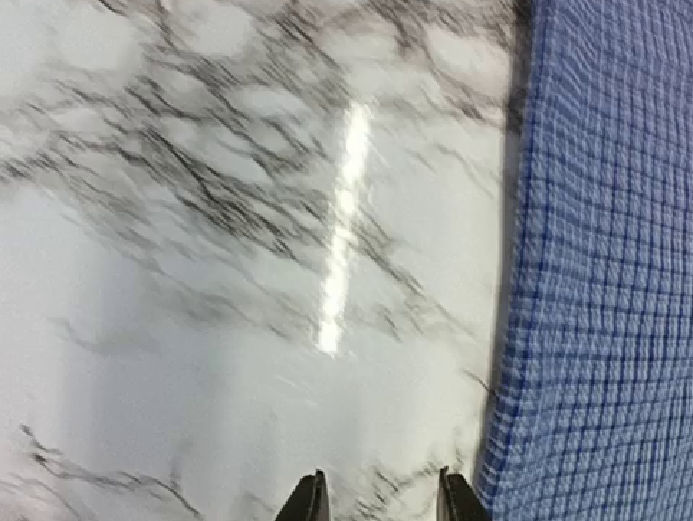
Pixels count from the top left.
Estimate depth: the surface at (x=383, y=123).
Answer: 0.153 m
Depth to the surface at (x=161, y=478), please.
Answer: 0.137 m
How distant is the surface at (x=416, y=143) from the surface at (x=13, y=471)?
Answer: 0.177 m
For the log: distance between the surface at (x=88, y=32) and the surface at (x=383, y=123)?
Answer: 0.107 m
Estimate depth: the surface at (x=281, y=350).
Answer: 0.146 m
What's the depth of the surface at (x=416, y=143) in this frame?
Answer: 0.155 m
